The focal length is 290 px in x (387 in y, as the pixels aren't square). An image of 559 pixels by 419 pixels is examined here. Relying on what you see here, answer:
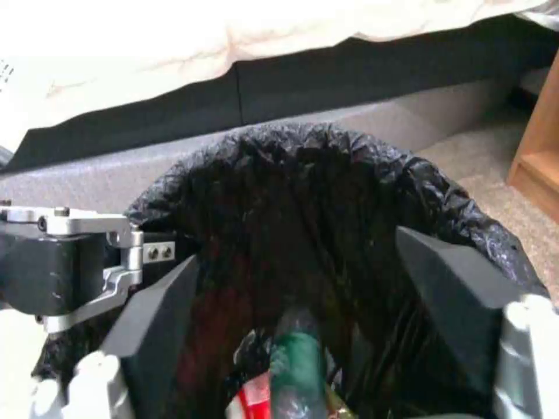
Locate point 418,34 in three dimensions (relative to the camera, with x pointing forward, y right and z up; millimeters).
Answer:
(489, 239, 222)

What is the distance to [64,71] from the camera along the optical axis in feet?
1.434

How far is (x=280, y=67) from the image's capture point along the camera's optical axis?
51.7 centimetres

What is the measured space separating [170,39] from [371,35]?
32.7 centimetres

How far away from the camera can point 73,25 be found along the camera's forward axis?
16.51 inches

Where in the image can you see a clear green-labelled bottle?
[297, 361]

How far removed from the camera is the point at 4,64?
41.8cm

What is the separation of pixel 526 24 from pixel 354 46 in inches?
13.29

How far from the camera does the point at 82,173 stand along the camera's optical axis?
542 mm

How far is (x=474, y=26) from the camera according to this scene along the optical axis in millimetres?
537

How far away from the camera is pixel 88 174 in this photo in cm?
54.4

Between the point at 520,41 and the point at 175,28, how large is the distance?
663 millimetres

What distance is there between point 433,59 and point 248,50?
0.376m

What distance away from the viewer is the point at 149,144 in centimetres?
54.7

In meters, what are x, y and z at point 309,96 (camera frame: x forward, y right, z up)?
(0.556, 0.058, 0.159)
